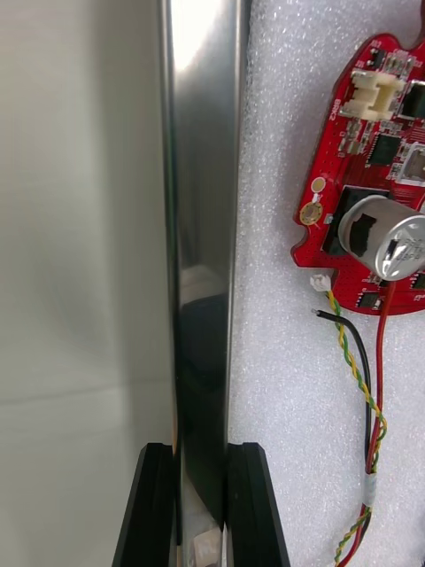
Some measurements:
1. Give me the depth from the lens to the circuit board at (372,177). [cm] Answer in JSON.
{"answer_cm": 10.3}
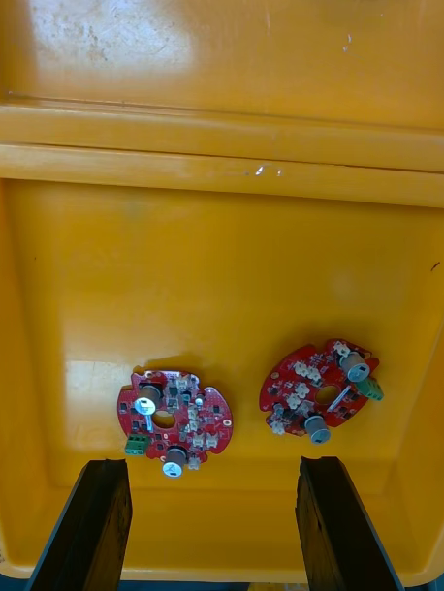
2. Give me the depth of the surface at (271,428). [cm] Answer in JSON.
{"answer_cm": 29.2}
